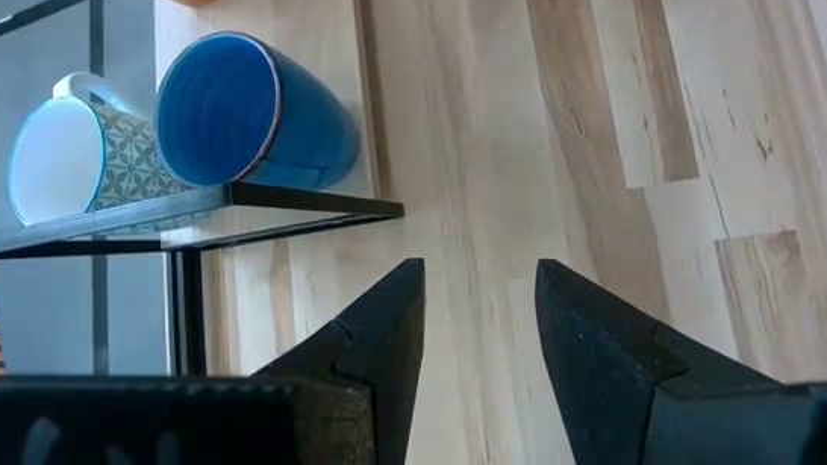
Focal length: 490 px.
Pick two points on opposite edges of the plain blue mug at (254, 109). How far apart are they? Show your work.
Real size ≈ 10.8 cm
Edge pixels: (158, 107), (347, 112)
Apparent size = √((347 - 158)² + (112 - 107)²) = 189 px
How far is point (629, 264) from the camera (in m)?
0.313
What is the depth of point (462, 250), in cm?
35.3
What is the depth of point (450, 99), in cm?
37.0
